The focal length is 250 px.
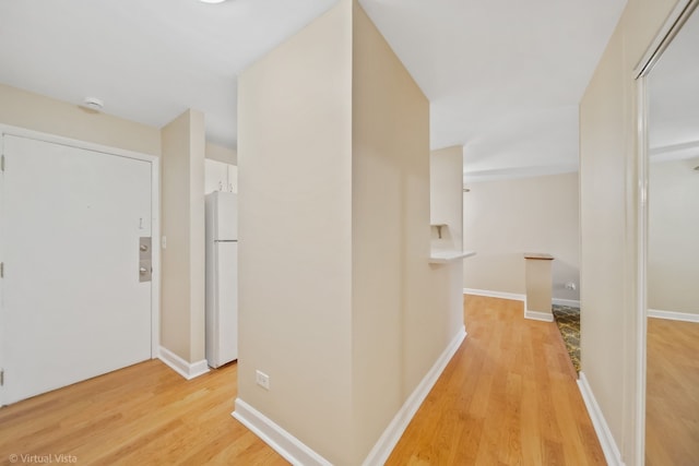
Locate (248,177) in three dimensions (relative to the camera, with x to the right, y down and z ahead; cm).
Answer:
(-69, -38, 170)

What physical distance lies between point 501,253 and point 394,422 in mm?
4608

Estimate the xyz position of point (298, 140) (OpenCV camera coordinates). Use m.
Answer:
(-0.28, -0.52, 1.39)

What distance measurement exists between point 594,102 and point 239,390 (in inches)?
127

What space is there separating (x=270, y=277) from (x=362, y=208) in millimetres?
738

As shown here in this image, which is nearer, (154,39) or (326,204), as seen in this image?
(326,204)

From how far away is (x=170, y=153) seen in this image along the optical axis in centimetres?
256

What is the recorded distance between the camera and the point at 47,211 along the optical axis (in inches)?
81.1

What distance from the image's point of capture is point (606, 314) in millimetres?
1512

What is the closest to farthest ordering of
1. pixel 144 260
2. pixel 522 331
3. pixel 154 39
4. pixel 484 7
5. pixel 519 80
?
pixel 484 7, pixel 154 39, pixel 519 80, pixel 144 260, pixel 522 331

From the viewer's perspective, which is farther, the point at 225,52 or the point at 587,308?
the point at 587,308

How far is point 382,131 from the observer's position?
1466mm

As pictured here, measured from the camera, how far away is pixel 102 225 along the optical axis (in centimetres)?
233

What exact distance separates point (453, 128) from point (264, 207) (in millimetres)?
2272

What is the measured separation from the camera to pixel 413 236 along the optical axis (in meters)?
1.87

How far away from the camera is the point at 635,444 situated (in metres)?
1.16

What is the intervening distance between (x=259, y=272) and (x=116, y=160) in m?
2.08

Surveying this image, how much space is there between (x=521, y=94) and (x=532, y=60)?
0.46 metres

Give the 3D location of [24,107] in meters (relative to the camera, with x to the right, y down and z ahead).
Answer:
(-2.57, -0.99, 1.97)

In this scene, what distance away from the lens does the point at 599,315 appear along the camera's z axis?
5.39ft

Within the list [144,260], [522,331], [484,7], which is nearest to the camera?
[484,7]

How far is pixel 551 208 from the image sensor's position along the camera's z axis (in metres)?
4.69
